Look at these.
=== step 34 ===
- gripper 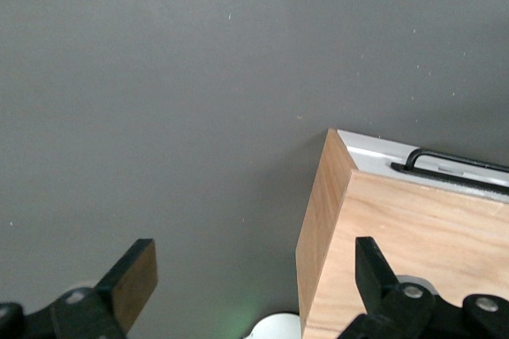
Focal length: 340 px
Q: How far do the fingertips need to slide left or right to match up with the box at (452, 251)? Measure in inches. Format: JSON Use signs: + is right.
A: {"right_in": 9.0}
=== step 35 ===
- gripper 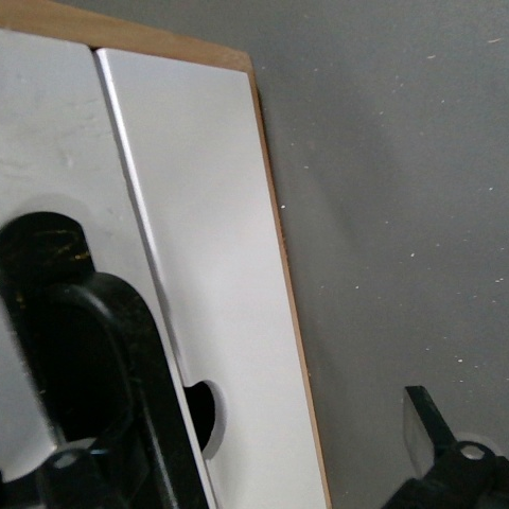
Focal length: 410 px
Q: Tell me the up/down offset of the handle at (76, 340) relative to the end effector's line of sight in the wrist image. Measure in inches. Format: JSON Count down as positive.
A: {"down_in": -1.6}
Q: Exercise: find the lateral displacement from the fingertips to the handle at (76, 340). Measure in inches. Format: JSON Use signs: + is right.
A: {"right_in": -2.5}
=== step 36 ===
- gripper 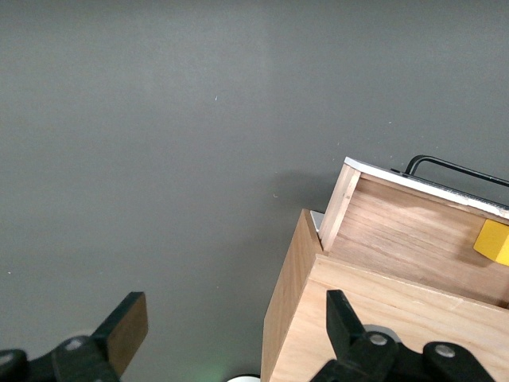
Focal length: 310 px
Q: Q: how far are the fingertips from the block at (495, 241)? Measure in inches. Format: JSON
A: {"result_in": 16.2}
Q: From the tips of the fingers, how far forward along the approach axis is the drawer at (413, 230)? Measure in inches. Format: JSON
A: {"result_in": 11.2}
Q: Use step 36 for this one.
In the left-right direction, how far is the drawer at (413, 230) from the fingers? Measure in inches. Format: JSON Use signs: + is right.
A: {"right_in": 9.4}
